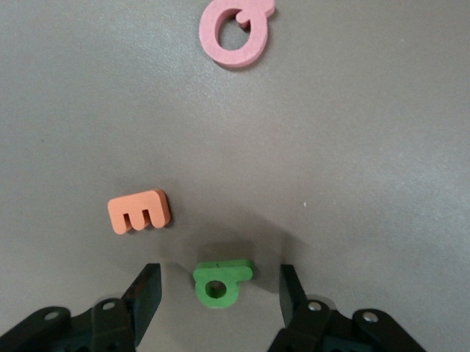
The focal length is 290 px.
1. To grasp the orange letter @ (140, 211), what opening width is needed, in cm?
2.0 centimeters
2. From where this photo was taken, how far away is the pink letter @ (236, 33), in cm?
14.1 centimeters, roughly.
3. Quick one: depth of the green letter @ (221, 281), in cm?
Maybe 15.3 centimeters.
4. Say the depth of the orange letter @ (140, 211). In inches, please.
Depth: 6.1 inches.
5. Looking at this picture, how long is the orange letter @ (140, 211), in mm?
34 millimeters or so.
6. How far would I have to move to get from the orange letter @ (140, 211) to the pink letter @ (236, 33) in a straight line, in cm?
Best guess: 10.5 centimeters.
